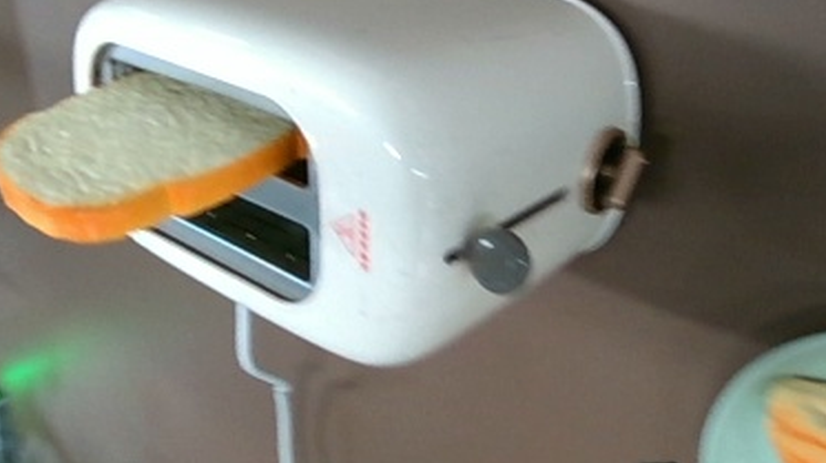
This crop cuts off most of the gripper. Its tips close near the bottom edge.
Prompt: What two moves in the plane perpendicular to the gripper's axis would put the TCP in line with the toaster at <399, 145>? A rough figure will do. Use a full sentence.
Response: To center the toaster at <399, 145> on the tool axis, the gripper moves 0.01m left and 0.04m up.

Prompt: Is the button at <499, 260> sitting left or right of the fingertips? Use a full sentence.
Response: The lateral correction needed for the button at <499, 260> is to the right.

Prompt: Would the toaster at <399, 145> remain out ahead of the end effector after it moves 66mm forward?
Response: yes

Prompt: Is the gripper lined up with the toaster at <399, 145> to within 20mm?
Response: no

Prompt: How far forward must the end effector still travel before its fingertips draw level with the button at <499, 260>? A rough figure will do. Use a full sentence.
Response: The button at <499, 260> lies ahead of the gripper tips, along the gripper axis, by 0.14m.

